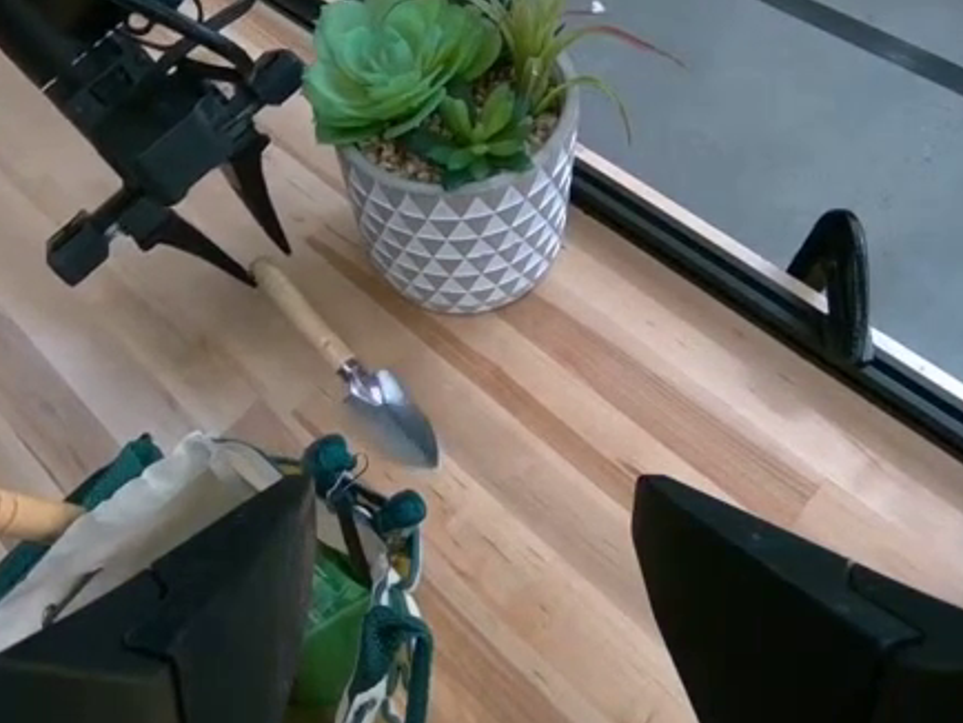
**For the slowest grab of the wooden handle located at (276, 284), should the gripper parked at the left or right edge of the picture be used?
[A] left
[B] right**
B

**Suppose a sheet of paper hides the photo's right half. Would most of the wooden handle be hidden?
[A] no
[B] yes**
A

